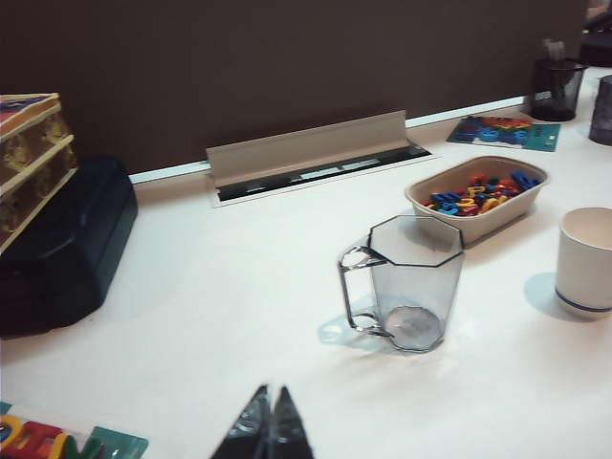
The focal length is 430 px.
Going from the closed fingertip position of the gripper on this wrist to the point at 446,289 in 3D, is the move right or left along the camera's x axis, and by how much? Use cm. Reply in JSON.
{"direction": "right", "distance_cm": 11.6}

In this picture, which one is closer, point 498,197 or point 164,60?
point 498,197

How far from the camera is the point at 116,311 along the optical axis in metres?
0.479

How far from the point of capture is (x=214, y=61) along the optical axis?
2.289 feet

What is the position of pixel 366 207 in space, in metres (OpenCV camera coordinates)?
(0.075, -0.033, 0.622)

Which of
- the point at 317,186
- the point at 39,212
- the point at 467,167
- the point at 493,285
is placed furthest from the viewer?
the point at 317,186

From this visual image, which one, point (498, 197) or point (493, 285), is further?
point (498, 197)

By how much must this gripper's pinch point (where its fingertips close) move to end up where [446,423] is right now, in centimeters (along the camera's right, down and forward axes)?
(11.0, 10.9, 23.7)

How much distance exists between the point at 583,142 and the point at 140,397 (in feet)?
2.520

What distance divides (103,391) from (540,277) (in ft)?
1.453

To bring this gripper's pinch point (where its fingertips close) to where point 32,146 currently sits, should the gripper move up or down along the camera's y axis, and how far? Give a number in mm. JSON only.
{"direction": "up", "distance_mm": 130}

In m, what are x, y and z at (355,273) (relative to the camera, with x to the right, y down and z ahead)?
(0.047, 0.050, 0.496)

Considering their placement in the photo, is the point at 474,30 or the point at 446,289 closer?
the point at 446,289

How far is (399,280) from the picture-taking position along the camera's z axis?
34.6 cm

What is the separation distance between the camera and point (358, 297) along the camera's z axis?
0.460 m

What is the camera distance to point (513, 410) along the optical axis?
33.6 cm

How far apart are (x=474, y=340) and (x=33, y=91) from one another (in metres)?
0.687

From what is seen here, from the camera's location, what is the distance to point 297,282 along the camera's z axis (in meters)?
0.492

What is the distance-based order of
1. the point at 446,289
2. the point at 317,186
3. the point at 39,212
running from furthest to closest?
the point at 317,186, the point at 39,212, the point at 446,289

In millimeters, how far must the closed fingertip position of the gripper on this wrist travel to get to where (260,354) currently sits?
324

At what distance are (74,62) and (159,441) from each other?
1.840ft

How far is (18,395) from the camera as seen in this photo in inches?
15.40

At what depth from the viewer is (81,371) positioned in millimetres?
409

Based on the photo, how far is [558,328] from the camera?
0.400 meters

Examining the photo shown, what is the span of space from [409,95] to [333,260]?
0.457 meters

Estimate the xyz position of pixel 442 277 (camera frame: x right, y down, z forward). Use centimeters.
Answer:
(10.0, 3.7, 34.0)

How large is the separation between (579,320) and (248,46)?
597 millimetres
